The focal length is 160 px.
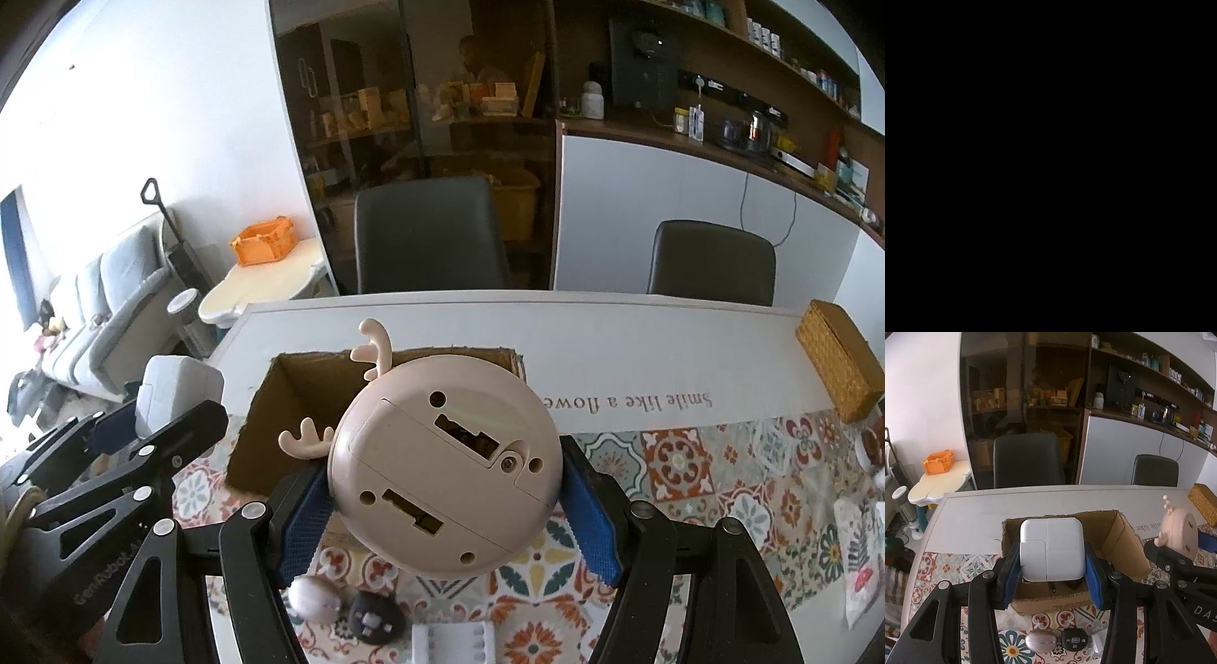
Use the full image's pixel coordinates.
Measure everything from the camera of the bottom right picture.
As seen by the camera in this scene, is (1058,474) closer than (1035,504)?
No

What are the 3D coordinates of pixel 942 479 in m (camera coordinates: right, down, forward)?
(-0.918, -0.164, 1.098)

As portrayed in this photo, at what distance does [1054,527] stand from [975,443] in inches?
45.99

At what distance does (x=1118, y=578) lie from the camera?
6.8cm

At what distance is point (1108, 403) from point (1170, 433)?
0.574 metres

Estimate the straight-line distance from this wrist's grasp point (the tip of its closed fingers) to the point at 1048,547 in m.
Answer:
0.033

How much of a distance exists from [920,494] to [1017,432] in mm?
921

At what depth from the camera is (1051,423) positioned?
1062 millimetres

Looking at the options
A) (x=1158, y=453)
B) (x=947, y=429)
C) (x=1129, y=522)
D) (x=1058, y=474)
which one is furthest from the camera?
(x=947, y=429)

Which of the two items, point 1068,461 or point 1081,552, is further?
point 1068,461

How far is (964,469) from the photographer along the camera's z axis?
1215mm

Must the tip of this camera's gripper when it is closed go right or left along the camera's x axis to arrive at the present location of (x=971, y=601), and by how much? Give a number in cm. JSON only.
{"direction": "left", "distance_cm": 3.6}

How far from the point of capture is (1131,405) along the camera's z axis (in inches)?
43.24

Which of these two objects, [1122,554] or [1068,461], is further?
[1068,461]

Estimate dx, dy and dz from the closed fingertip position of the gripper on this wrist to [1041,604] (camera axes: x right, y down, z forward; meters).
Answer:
(-0.015, 0.107, 0.054)

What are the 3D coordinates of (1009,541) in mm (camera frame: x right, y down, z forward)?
(-77, 81, 278)

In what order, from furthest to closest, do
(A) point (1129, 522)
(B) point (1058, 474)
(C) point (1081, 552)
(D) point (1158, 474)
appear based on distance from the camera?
(B) point (1058, 474) > (D) point (1158, 474) > (A) point (1129, 522) > (C) point (1081, 552)

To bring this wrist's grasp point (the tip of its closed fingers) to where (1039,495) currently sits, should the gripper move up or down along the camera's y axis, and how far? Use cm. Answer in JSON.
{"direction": "up", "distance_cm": 4.9}

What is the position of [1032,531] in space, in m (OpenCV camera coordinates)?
(-0.013, 0.022, 0.102)

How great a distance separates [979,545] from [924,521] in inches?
45.69

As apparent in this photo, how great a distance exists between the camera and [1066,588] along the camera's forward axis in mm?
306

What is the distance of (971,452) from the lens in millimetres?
1038

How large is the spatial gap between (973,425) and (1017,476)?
54.5 centimetres

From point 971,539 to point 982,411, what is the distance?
903 millimetres

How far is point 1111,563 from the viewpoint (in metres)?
0.336

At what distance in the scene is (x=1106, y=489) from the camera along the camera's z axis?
2.066 ft

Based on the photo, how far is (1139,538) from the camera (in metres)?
0.244
